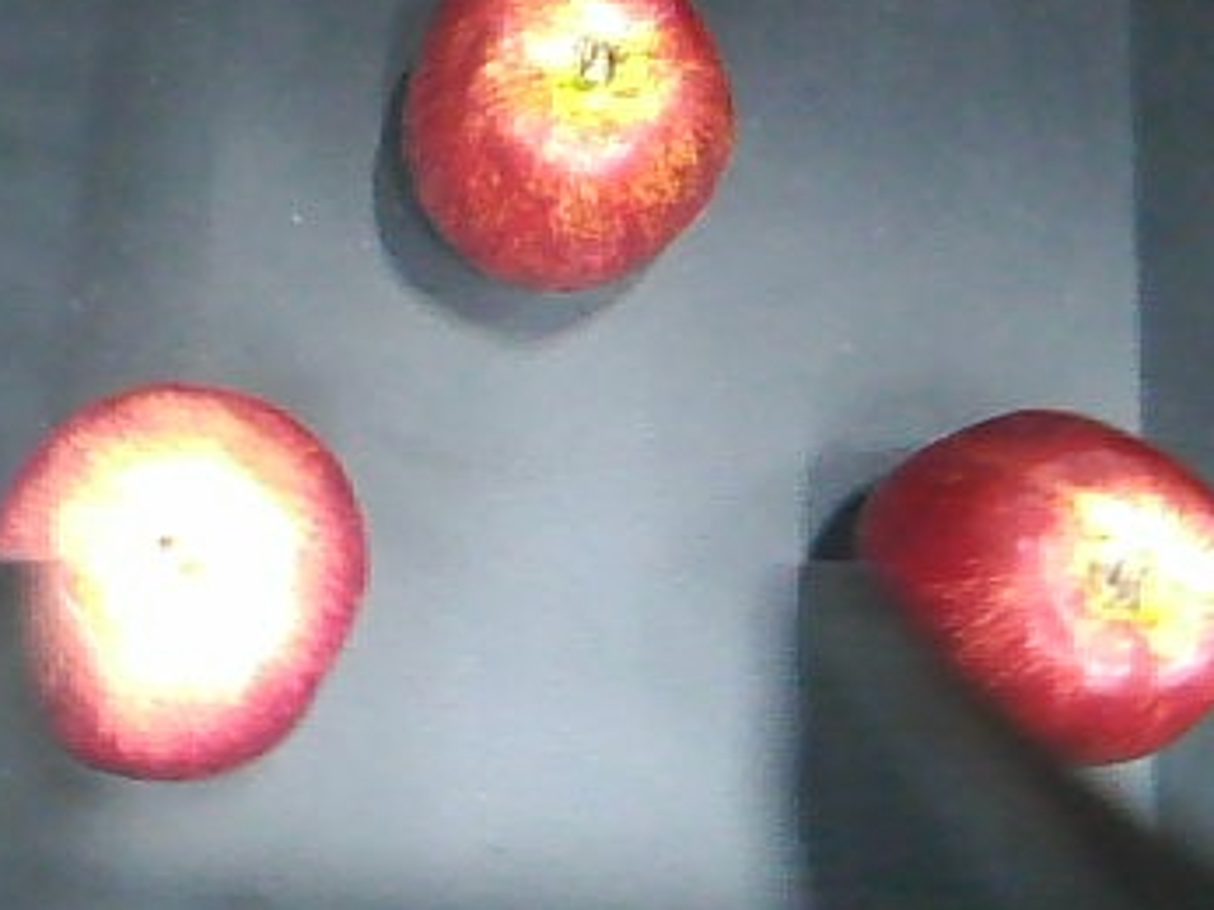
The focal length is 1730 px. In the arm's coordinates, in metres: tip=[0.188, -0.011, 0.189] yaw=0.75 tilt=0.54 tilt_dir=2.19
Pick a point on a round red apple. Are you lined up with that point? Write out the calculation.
Round red apple: pixel (194, 519)
Where the gripper would land: (303, 582)
Offset right in the image: about -0.024 m
Offset up in the image: about 0.013 m
Image right, in the arm's axes = (cos(yaw), sin(yaw)) = (cos(0.75), sin(0.75)) = (0.732, 0.682)
Image up, in the arm's axes = (-sin(yaw), cos(yaw)) = (-0.682, 0.732)
Move = offset right * image right + offset up * image up = -0.024 * (0.732, 0.682) + 0.013 * (-0.682, 0.732) = (-0.026, -0.007) m
Goal = tip + move = (0.188, -0.011) + (-0.026, -0.007) = (0.162, -0.018) m
Length of the move = sqrt((-0.026)^2 + (-0.007)^2) = 0.027 m
Lined up (within 0.02 m)? 0.027 >= 0.02, so no
